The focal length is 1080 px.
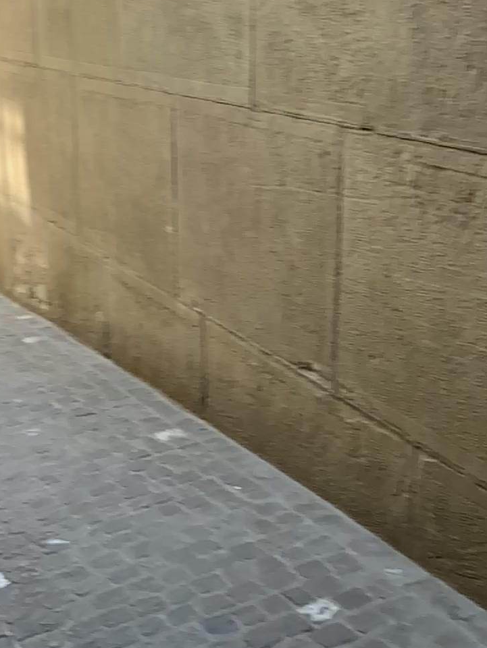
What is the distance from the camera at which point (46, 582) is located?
10.9 feet

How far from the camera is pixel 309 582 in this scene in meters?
3.20

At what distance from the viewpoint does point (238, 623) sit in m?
3.02

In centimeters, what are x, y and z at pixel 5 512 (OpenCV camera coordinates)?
(-83, 66, 386)

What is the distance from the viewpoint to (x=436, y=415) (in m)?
3.08

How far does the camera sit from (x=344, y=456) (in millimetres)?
3580

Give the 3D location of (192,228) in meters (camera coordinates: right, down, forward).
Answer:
(-0.21, -0.39, 4.42)

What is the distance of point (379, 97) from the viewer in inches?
123

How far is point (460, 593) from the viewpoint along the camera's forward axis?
121 inches

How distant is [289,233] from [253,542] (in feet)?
3.41

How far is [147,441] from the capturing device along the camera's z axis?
4.42 meters

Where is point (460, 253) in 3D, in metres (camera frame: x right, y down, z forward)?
(0.58, -0.19, 2.87)

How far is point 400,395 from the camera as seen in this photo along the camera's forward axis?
323 centimetres
